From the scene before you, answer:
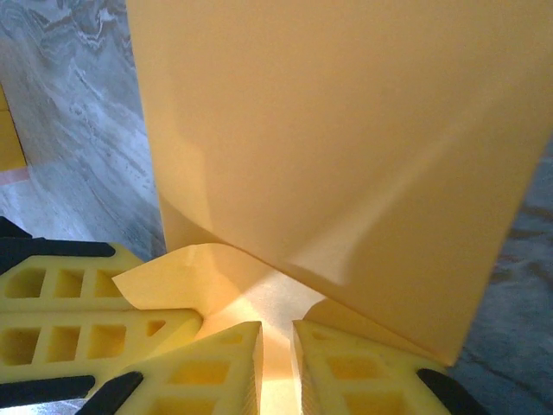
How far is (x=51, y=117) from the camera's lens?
0.562 feet

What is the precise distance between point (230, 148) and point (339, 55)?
38 mm

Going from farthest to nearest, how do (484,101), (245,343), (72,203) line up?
(72,203), (245,343), (484,101)

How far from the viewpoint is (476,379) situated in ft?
0.206

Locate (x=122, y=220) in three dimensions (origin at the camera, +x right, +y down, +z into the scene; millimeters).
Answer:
(-70, 5, 151)

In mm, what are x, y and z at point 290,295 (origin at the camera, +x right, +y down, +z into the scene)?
(3, 23, 89)

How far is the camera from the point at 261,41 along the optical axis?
7.1cm

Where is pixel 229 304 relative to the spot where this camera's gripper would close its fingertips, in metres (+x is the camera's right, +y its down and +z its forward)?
(-0.017, -0.004, 0.017)

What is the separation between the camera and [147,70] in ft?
0.334

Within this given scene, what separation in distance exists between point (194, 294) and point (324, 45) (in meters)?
0.086

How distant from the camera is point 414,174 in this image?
5.8 centimetres

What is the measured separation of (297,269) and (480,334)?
0.041 meters

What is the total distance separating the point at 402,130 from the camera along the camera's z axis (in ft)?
0.188

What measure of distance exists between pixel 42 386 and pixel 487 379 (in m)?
0.108

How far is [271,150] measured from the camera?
0.258 ft

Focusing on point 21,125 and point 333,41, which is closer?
point 333,41

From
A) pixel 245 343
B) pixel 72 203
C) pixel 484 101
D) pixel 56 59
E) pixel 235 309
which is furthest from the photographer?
pixel 72 203

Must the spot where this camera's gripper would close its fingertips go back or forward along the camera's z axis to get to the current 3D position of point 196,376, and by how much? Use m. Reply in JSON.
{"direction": "back", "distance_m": 0.021}

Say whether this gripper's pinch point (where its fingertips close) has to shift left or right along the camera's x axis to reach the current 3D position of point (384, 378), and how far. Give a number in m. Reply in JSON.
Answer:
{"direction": "right", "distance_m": 0.019}

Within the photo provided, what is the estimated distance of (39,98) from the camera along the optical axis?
0.174m

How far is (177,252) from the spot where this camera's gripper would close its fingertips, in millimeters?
41

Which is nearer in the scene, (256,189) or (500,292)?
(500,292)

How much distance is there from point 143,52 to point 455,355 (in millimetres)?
112

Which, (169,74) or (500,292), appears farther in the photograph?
(169,74)

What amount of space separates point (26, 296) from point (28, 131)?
0.468 feet

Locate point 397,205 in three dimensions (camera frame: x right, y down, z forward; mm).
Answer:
(22, 0, 62)

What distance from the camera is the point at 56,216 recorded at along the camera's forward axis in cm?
22.5
